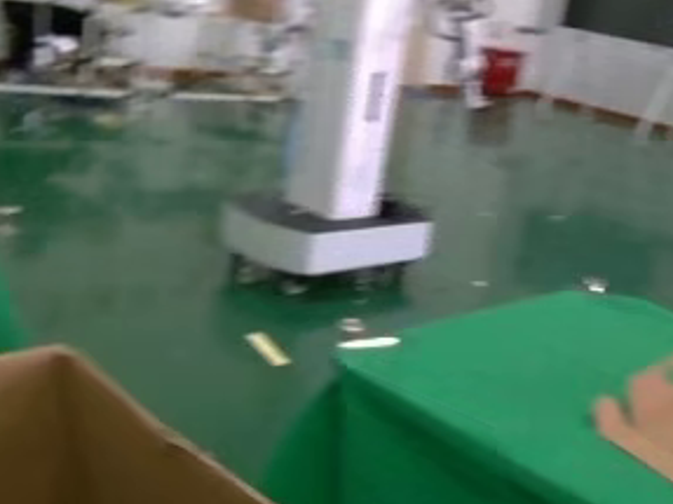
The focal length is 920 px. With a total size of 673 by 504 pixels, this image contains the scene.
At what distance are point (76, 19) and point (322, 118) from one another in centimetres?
338.3

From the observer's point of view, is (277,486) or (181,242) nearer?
(277,486)

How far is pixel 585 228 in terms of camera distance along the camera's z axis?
4838 mm

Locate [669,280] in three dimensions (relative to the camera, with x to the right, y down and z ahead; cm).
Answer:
(154.7, 13.8, 412.8)

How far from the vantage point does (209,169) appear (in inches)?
197.04

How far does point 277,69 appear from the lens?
6.819 meters

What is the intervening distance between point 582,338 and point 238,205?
2.277 metres

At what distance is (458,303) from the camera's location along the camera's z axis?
353.3cm

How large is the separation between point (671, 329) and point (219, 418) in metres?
1.418

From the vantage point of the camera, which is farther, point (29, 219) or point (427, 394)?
point (29, 219)

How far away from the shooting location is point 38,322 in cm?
294.9

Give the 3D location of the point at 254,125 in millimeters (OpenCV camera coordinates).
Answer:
(-531, -852, 6294)

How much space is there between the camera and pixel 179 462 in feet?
1.821

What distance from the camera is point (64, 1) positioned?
557.2 centimetres

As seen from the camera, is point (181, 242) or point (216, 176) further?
point (216, 176)

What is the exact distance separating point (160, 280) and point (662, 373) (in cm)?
253.8

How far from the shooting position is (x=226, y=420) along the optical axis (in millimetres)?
2475

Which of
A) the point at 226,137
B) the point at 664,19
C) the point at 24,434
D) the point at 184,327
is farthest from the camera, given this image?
the point at 664,19

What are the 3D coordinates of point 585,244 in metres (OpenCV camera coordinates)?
(1.251, -0.032, 4.529)

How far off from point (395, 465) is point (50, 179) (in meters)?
3.705

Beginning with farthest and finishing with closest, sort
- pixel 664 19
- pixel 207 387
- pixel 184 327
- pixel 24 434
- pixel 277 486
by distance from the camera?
pixel 664 19 → pixel 184 327 → pixel 207 387 → pixel 277 486 → pixel 24 434

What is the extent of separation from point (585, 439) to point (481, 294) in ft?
8.776

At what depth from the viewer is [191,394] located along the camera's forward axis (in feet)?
8.530
